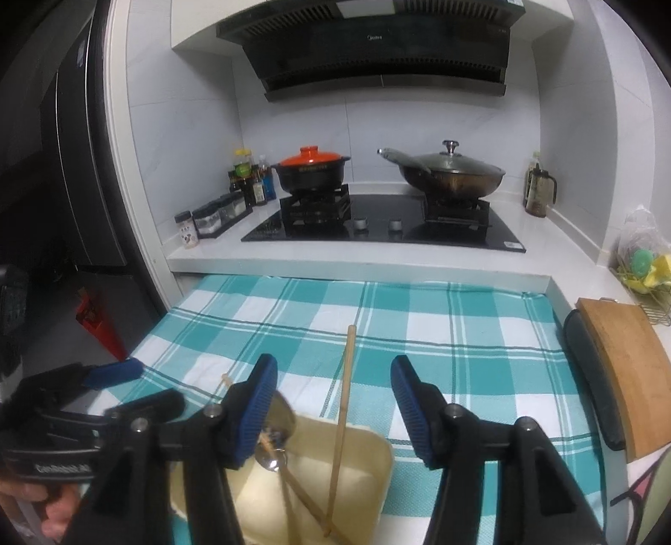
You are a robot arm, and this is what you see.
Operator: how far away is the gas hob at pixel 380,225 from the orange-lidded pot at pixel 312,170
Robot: 9.8 inches
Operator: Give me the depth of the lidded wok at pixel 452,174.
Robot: 21.7 inches
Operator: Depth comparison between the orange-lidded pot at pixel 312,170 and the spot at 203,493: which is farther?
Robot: the orange-lidded pot at pixel 312,170
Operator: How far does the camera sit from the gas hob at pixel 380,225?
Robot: 26.9 inches
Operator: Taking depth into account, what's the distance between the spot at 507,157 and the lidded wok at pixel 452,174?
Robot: 20.0 inches
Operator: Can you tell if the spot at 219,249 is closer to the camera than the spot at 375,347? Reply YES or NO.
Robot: NO
